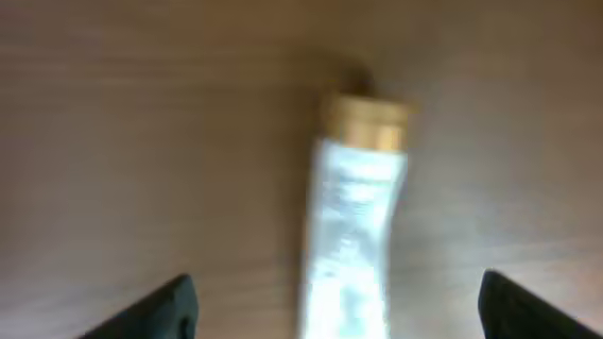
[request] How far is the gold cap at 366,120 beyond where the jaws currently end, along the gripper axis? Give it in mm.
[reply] 99 millimeters.
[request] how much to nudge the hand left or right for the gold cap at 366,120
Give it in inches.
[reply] Right 0.5 inches.
